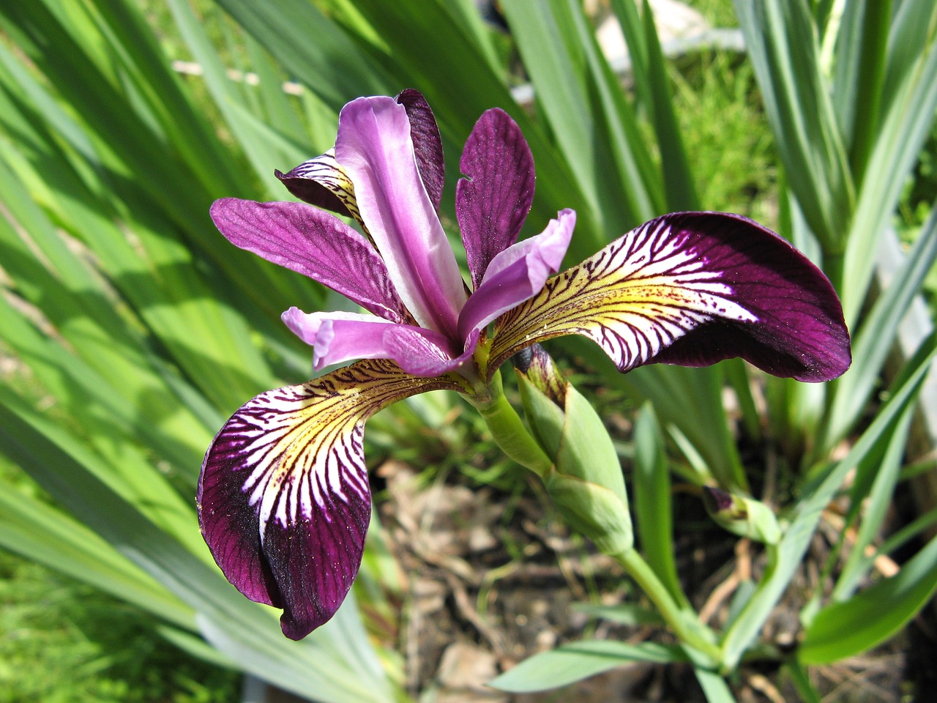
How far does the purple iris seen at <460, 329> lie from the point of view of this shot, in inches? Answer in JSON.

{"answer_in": 6.6}

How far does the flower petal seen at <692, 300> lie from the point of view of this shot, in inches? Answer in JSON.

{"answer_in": 6.0}

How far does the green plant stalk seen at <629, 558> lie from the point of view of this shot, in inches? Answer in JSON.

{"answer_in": 7.2}

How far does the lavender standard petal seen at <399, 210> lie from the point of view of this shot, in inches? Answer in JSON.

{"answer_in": 6.6}

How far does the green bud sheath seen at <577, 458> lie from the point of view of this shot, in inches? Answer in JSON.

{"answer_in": 6.5}

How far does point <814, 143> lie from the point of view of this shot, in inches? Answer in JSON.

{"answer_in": 8.7}

